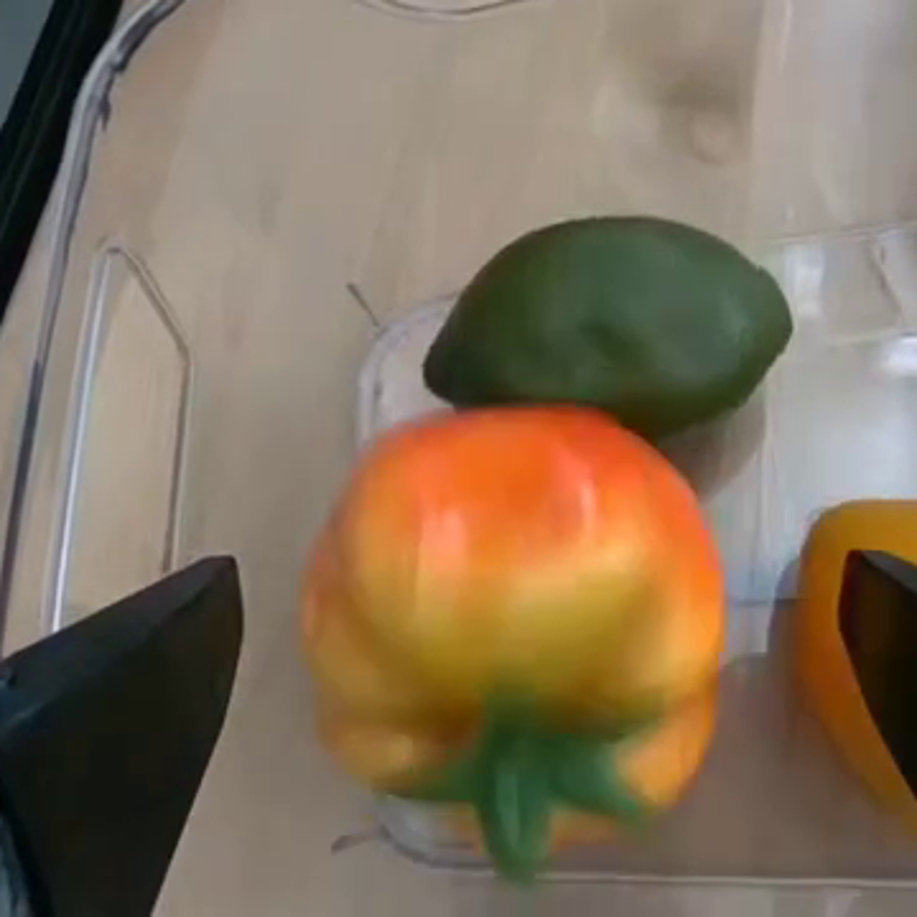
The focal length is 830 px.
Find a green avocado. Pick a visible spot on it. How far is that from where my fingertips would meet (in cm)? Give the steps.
Where the fingertips would meet: pixel (532, 602), depth ≈ 10.9 cm
Green avocado: pixel (610, 322), depth ≈ 16.8 cm
Forward = object depth − fingertip depth = 16.8 − 10.9 = 5.9 cm
Right of the fingertips ≈ 2.1 cm
Down from the fingertips ≈ -4.7 cm
Distance = √(forward² + right² + down²) = √(5.9² + 2.1² + (-4.7)²) = 7.8 cm
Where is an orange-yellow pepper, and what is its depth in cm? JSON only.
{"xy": [515, 612], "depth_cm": 12.1}
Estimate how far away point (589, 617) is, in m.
0.12
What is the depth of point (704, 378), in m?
0.17
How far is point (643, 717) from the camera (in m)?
0.12
